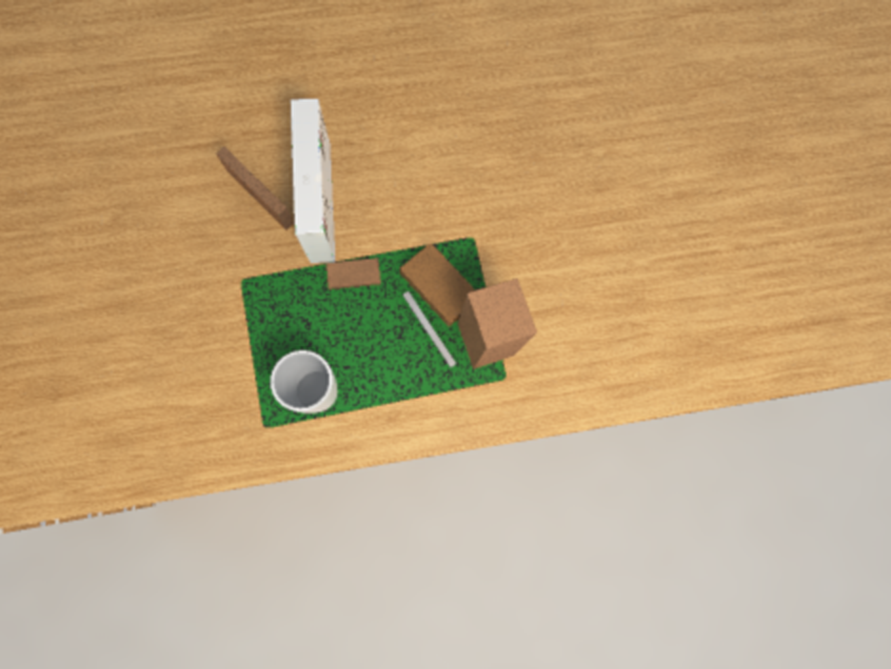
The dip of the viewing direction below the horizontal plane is 77 deg.
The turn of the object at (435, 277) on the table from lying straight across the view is 48 deg.
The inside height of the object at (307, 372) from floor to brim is 10.6 cm.
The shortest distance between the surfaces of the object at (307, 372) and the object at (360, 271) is 12.7 cm.
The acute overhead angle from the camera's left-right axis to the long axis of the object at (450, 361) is 57 deg.
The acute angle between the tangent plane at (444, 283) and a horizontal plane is 0 deg.
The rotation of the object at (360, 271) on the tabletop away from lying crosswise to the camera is 7 deg.
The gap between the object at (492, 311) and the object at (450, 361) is 2.3 cm.
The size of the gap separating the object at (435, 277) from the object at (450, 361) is 1.0 cm.
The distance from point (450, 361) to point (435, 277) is 13.0 cm.
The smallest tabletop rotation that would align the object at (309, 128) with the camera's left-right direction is 85 deg.
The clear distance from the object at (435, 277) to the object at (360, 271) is 3.2 cm.
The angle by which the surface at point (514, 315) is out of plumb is 90 deg.
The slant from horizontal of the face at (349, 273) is 0 deg.
